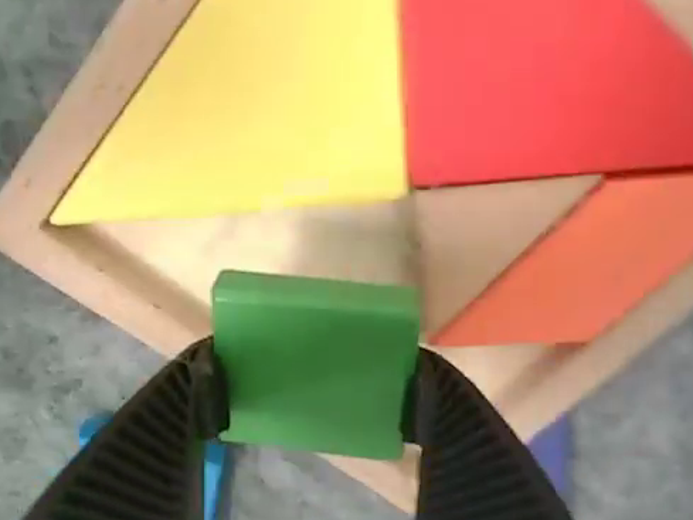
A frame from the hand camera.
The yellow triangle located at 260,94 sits 11 cm from the camera.
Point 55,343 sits 14 cm from the camera.
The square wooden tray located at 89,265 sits 13 cm from the camera.
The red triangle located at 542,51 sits 11 cm from the camera.
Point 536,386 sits 14 cm from the camera.
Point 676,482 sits 17 cm from the camera.
